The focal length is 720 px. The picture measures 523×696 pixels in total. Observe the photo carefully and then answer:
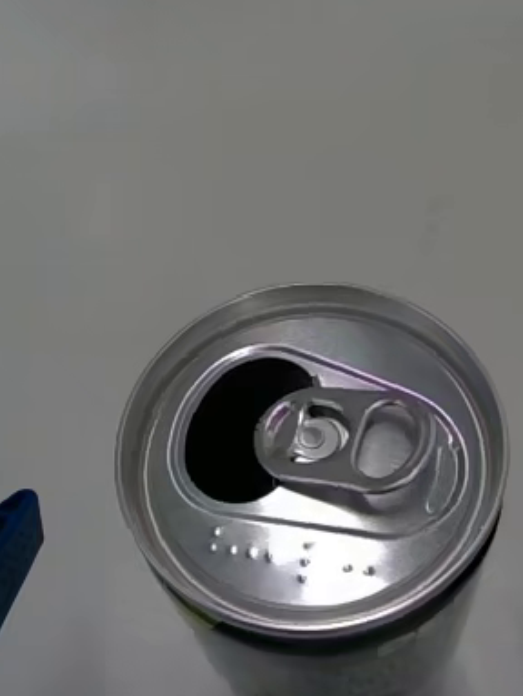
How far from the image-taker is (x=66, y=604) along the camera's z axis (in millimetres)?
186

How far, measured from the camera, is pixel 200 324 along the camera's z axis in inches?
4.34

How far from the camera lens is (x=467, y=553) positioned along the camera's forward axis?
0.283 feet

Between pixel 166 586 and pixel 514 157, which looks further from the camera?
pixel 514 157

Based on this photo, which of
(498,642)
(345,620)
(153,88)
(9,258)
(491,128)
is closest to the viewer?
(345,620)

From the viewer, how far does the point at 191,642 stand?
17.9cm

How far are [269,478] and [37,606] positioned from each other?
0.12 metres

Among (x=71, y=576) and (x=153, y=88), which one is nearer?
(x=71, y=576)

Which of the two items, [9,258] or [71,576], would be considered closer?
[71,576]

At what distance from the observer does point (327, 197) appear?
27.8 centimetres

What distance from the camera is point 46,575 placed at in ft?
0.63

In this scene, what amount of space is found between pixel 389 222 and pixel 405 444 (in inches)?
7.25

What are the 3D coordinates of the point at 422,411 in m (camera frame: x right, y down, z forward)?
(0.021, 0.008, 0.094)

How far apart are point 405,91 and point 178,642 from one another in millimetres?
248

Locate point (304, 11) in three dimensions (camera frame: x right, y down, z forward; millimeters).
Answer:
(23, -180, 369)

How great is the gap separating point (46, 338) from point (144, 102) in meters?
0.14

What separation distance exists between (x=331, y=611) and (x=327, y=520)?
1.1 centimetres

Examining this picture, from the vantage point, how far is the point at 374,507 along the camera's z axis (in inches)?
3.55

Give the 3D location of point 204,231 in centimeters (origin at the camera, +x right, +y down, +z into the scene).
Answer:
(-2.1, -4.4, 27.1)

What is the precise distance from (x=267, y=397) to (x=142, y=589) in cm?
10.3

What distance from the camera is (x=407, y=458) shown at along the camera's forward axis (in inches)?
3.62

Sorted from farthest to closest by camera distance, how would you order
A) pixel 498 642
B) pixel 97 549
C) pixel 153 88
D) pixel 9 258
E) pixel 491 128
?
1. pixel 153 88
2. pixel 491 128
3. pixel 9 258
4. pixel 97 549
5. pixel 498 642

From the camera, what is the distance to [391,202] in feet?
0.89
